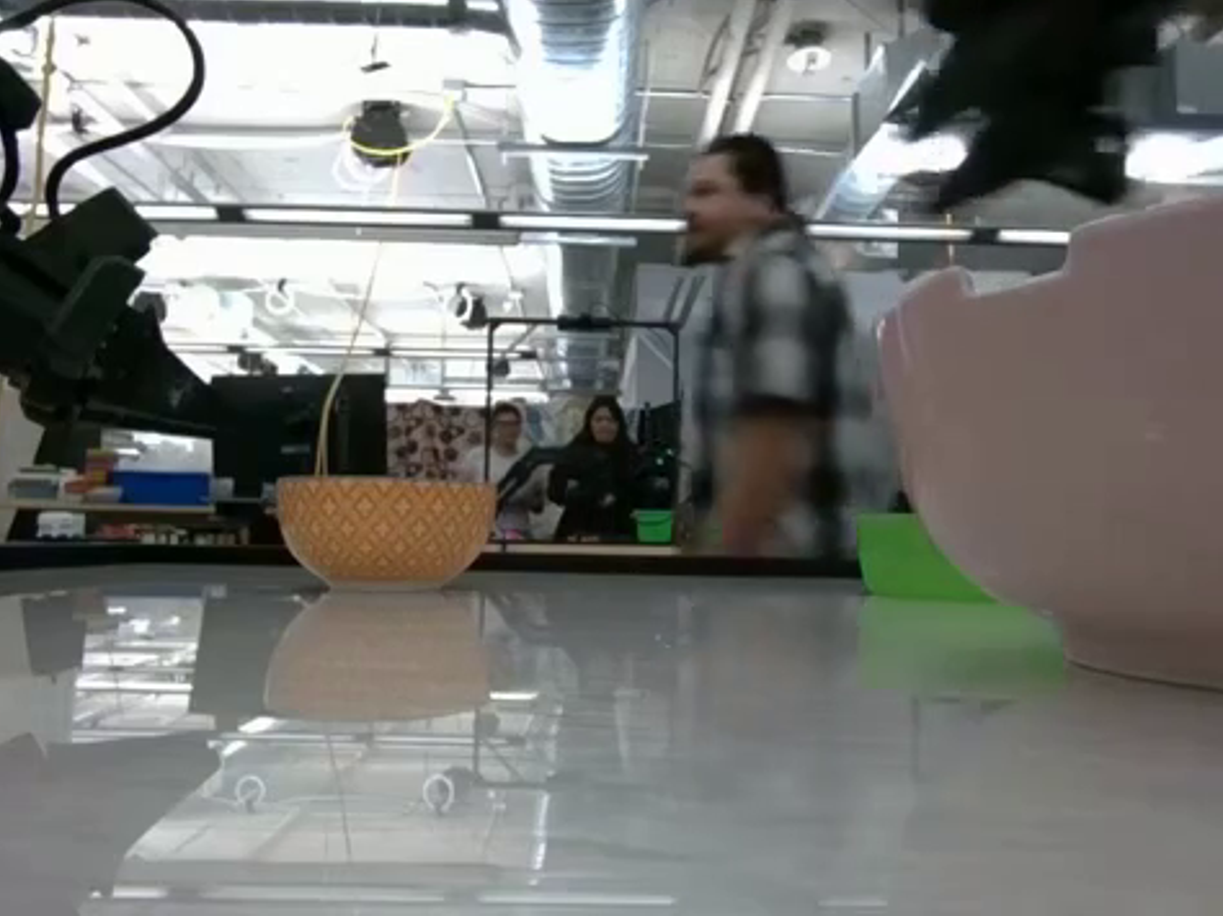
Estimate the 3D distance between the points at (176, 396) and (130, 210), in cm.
10.2
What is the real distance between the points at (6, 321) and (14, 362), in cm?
2.0
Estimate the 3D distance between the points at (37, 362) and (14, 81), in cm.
15.0
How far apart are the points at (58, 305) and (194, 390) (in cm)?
9.7
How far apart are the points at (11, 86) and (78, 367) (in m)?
0.16
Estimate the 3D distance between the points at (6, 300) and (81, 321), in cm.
7.3
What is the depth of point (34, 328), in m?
0.36
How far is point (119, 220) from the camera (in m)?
0.44
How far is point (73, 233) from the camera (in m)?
0.43
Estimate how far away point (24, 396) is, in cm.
47.6
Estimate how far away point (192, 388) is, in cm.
45.4
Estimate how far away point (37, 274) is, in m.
0.42
